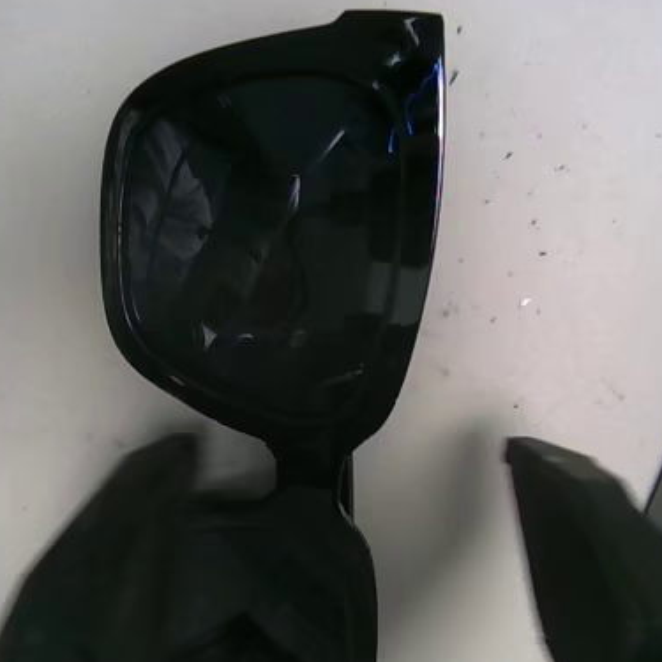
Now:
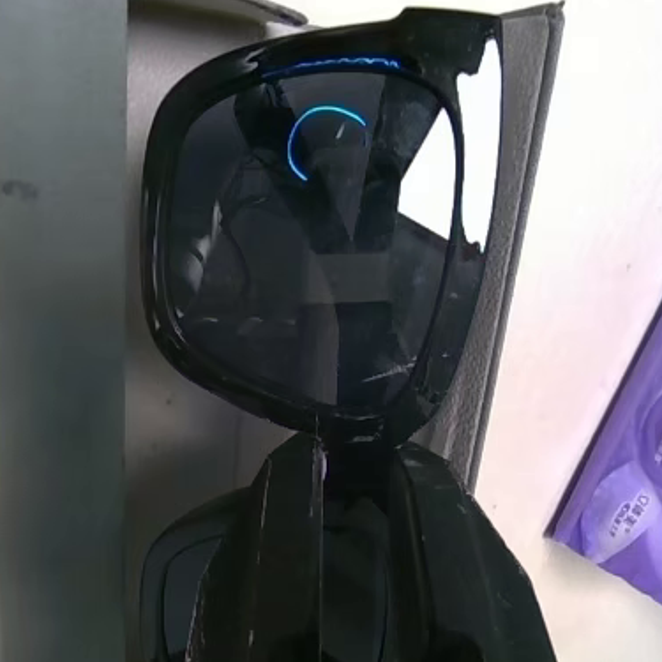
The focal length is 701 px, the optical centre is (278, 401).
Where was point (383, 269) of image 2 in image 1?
moved
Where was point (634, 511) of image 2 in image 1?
out of view
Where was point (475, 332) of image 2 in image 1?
moved
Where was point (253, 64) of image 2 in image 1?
moved
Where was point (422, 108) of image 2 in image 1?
moved
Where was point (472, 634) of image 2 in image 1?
on the gripper
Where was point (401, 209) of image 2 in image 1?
out of view
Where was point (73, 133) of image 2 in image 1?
out of view
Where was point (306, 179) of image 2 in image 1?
moved
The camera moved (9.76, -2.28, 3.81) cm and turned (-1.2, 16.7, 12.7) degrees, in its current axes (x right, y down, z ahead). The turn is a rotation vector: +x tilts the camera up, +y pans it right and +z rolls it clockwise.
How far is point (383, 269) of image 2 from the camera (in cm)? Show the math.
Same point in image 1: it moved, so can't triangulate
Depth: about 11.3 cm
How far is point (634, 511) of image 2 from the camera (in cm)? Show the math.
Same point in image 1: out of view, so can't triangulate
Depth: about 22.5 cm
